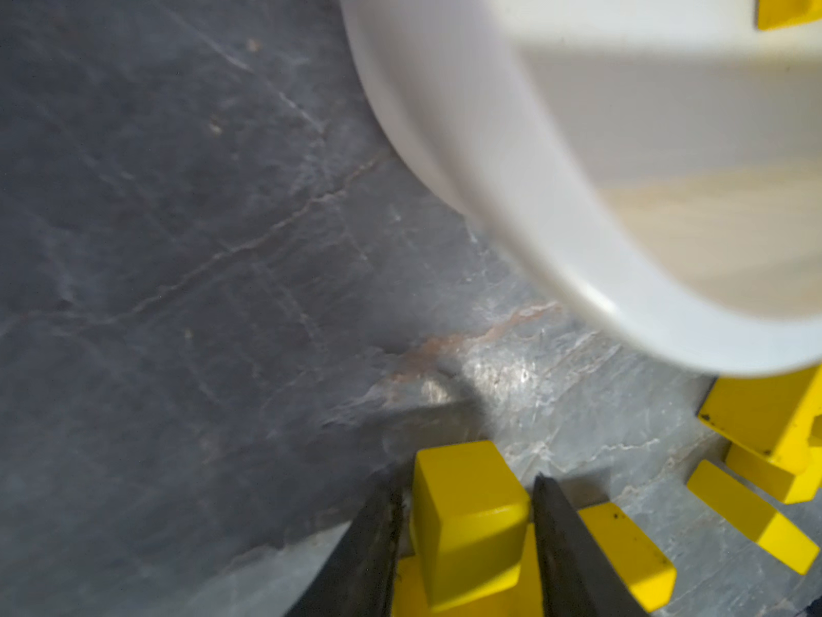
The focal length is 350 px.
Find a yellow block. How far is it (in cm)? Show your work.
Location: (748, 512)
Edges: (742, 533), (765, 501)
Size in pixels = √((765 - 742)² + (533 - 501)²) = 39 px
Real size ≈ 1.5 cm
Depth = focal length × real size / size in pixels = 350 × 1.5 / 39 = 13.5 cm
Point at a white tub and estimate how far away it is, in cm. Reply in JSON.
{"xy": [741, 127], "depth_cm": 11.4}
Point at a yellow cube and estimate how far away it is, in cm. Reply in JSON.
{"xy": [471, 504], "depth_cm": 8.1}
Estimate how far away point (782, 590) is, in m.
0.237
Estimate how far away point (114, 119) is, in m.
0.061
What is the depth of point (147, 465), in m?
0.077
